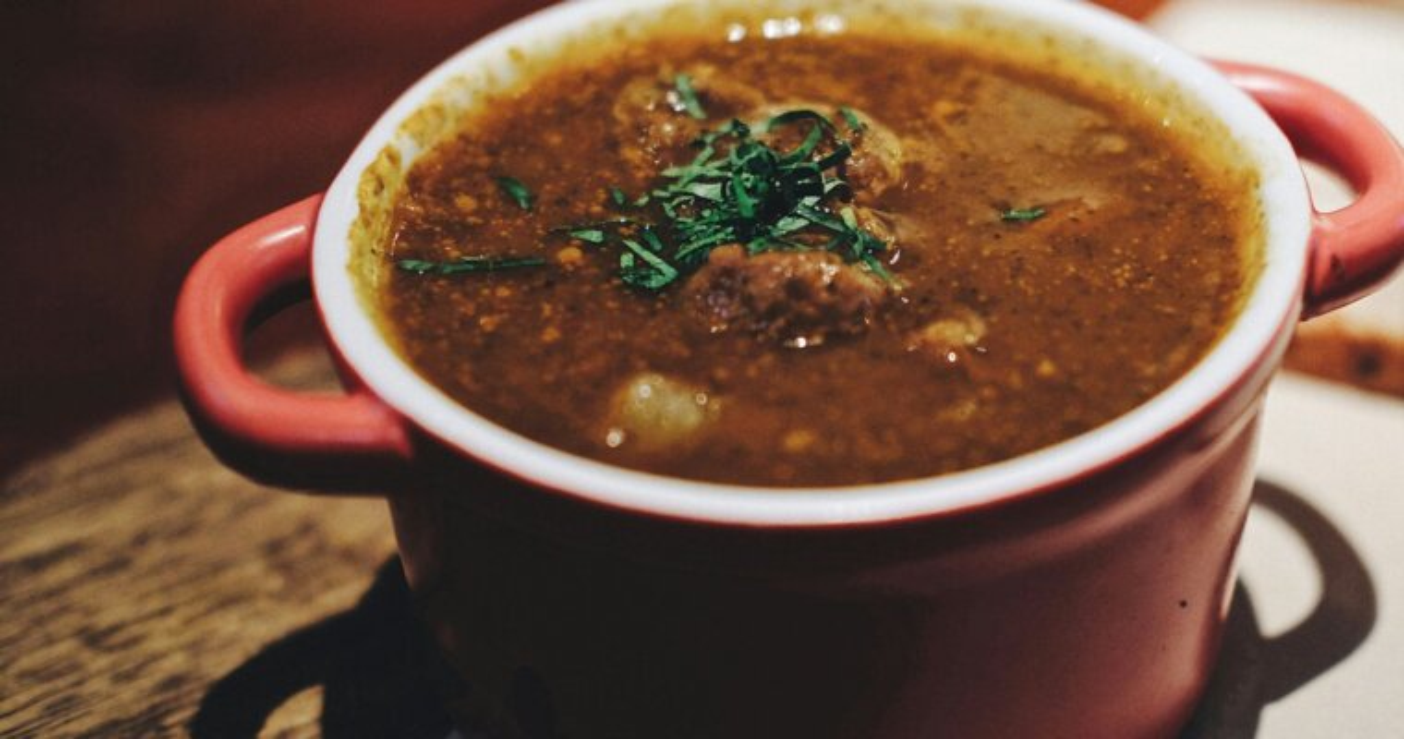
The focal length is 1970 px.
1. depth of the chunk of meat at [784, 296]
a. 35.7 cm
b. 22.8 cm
b
